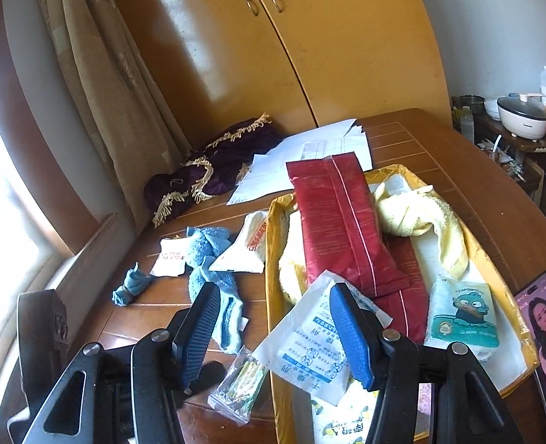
1. Camera distance of the surface at (364, 337)?
A. 75 millimeters
B. 43 millimeters
A. 75 millimeters
2. Camera distance of the surface at (169, 344)?
A. 72 millimeters
B. 47 millimeters
A. 72 millimeters
3. Camera distance of the surface at (260, 300)?
A. 918 millimeters
B. 609 millimeters
C. 404 millimeters
D. 268 millimeters
D. 268 millimeters
4. Camera distance of the surface at (390, 174)?
A. 653 millimeters
B. 303 millimeters
B. 303 millimeters
5. Camera distance of the surface at (75, 304)?
A. 91 millimeters
B. 367 millimeters
C. 183 millimeters
D. 45 millimeters
B. 367 millimeters
6. Camera distance of the surface at (65, 296)?
A. 105 millimeters
B. 58 millimeters
C. 191 millimeters
D. 346 millimeters
D. 346 millimeters
7. How far away from the viewer does the surface at (177, 219) sit?
A. 552 millimeters
B. 284 millimeters
C. 146 millimeters
D. 1073 millimeters
A. 552 millimeters
8. Estimate the distance that separates the surface at (169, 344) and the surface at (75, 304).
A. 230 millimeters
B. 490 millimeters
C. 50 millimeters
D. 108 millimeters
B. 490 millimeters
